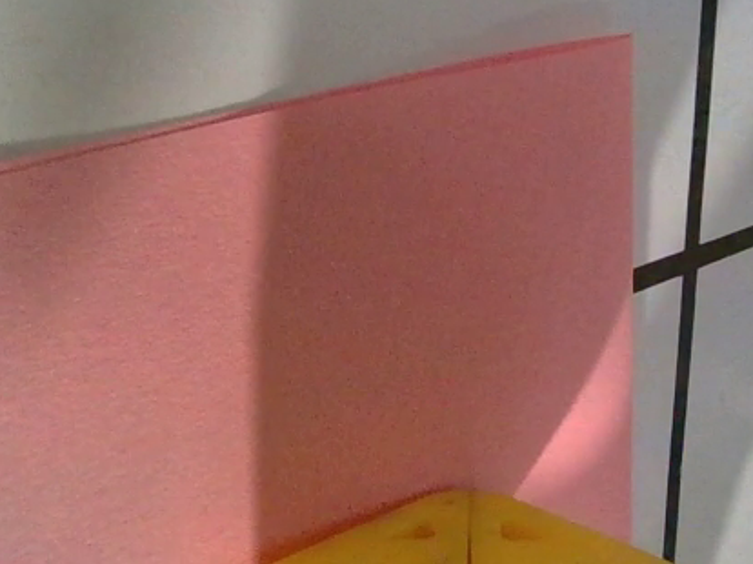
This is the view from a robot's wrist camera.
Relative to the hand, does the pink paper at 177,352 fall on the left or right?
left

